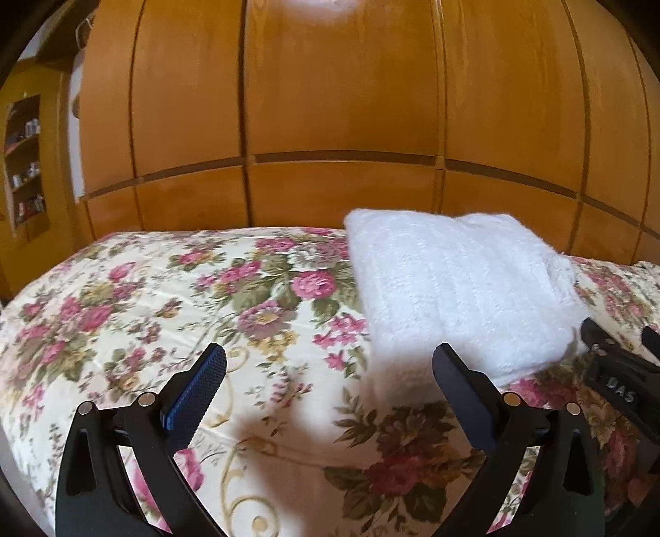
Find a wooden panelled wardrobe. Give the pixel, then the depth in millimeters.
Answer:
(330,124), 404 millimeters

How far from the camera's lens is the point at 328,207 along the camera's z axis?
49.1 cm

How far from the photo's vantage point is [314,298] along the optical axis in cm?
26.8

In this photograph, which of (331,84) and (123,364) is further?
(331,84)

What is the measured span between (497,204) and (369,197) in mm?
262

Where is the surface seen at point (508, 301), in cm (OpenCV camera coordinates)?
(13.9, 2.0, 16.2)

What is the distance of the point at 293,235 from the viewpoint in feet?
1.37

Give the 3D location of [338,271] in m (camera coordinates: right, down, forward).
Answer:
(0.010, -0.006, 0.314)

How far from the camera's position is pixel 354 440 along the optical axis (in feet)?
0.44

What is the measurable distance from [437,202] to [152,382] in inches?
20.04

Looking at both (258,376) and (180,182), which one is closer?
(258,376)

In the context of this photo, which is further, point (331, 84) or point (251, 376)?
point (331, 84)

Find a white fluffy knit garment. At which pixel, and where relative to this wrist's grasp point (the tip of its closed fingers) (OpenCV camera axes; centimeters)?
[458, 289], offset (9.6, -2.5, 4.1)

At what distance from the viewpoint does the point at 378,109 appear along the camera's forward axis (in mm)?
373

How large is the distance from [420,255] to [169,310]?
0.28 metres

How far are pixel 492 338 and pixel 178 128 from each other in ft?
2.20

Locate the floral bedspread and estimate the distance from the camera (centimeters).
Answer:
(165,298), 28.1 centimeters

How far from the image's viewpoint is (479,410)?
64mm

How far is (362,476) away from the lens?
0.11 m

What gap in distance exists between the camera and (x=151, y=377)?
176 millimetres
